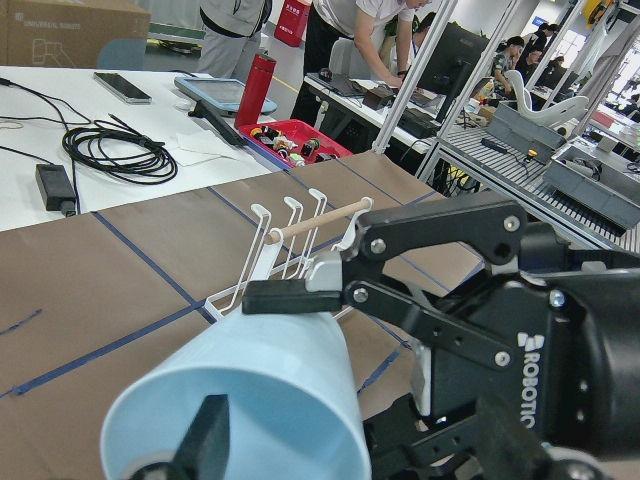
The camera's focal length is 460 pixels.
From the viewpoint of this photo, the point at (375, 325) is 767 millimeters away.
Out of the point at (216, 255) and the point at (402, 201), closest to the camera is the point at (216, 255).
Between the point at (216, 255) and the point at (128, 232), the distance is 138 millimeters.
